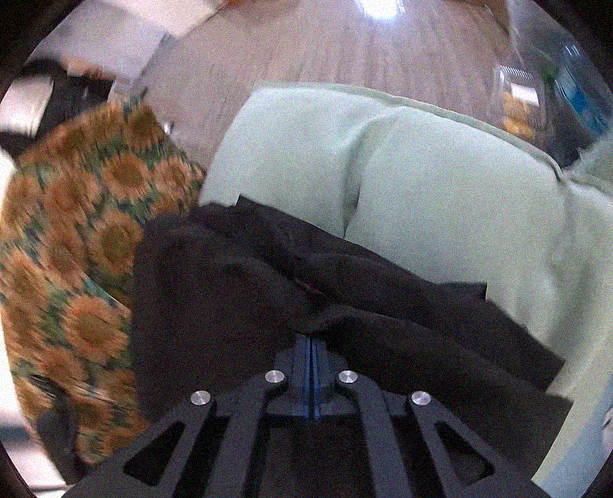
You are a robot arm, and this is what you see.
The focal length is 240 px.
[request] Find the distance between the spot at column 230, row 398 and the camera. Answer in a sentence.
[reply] The spot at column 230, row 398 sits 7.1 centimetres from the camera.
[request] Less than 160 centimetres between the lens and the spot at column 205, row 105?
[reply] yes
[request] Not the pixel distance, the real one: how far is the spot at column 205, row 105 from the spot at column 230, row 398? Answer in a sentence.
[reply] Between the spot at column 205, row 105 and the spot at column 230, row 398, the distance is 133.0 centimetres.
